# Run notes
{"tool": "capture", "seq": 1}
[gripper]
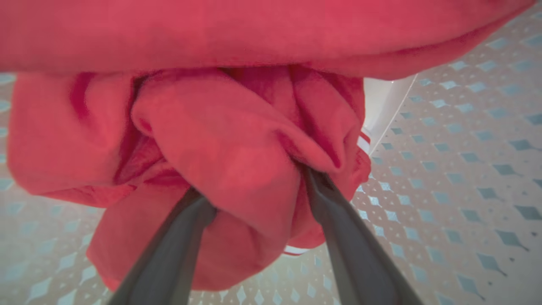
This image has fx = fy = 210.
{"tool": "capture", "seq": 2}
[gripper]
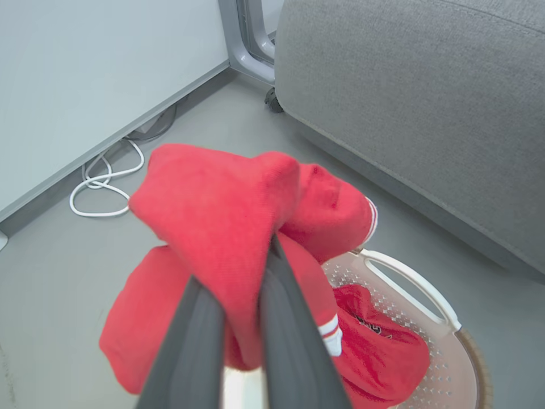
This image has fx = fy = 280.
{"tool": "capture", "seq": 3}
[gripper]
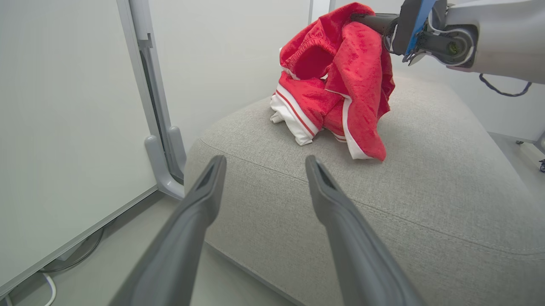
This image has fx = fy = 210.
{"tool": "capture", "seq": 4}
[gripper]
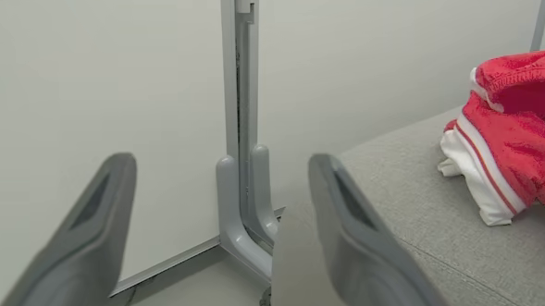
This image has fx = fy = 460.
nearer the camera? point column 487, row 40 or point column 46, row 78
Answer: Point column 46, row 78.
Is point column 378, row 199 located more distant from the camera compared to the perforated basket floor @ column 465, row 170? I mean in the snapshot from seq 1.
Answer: Yes.
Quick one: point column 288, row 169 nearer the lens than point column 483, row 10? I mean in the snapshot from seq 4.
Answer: Yes.
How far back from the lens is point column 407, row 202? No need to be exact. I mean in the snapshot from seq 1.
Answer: 12 cm.
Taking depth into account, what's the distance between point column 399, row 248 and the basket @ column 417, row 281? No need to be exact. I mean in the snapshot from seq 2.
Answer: 22 cm.
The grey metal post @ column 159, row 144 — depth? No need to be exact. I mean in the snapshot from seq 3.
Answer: 63 cm.
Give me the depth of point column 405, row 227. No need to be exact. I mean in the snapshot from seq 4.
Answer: 45 cm.
